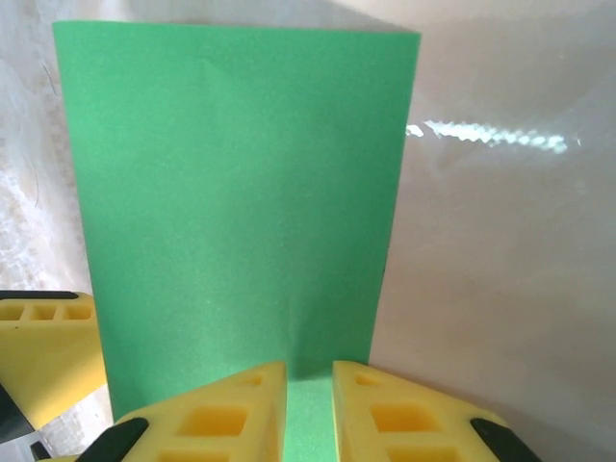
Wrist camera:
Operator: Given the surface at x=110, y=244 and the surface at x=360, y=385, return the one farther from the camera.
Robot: That's the surface at x=110, y=244.
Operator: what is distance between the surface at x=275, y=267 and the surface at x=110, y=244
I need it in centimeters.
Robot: ~5.1 cm
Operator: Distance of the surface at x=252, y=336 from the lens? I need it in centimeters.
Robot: About 9.6 cm.
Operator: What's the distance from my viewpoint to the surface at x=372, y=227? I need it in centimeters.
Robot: Approximately 7.5 cm.
